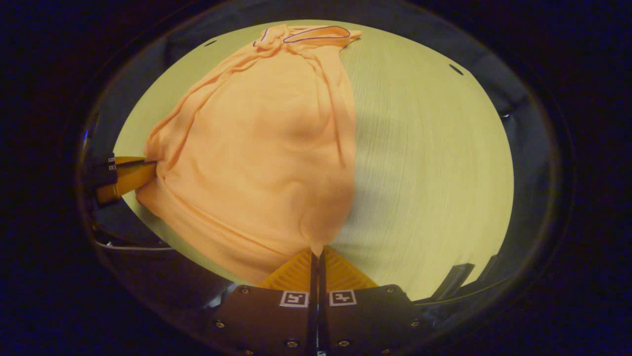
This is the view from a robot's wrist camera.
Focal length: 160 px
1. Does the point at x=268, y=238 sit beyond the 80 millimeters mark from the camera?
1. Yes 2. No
1. Yes
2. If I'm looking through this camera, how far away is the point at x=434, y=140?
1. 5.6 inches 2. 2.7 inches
1. 5.6 inches
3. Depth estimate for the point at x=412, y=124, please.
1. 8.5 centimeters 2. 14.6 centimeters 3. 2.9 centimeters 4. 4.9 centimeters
2. 14.6 centimeters
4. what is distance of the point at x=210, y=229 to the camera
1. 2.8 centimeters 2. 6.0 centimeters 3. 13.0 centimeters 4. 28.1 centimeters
3. 13.0 centimeters
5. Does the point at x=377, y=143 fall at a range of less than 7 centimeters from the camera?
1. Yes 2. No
2. No
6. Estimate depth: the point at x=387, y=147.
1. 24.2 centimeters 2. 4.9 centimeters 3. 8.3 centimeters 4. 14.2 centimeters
4. 14.2 centimeters
